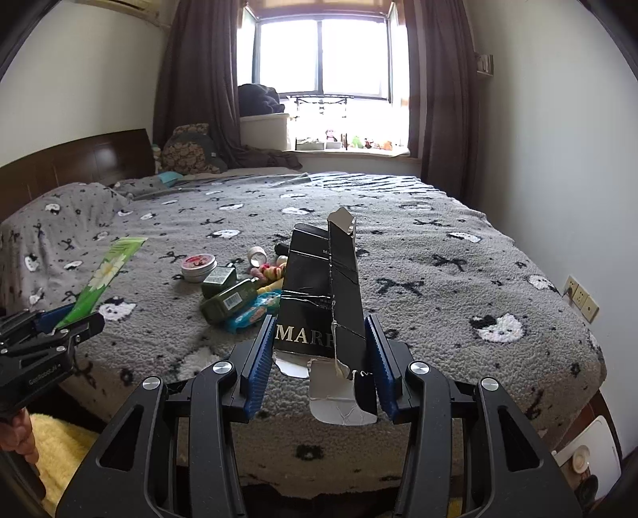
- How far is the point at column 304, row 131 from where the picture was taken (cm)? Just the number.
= 193.1
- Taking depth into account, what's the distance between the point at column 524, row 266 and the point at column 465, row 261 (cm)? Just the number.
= 16.6
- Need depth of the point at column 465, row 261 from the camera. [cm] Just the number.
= 45.0
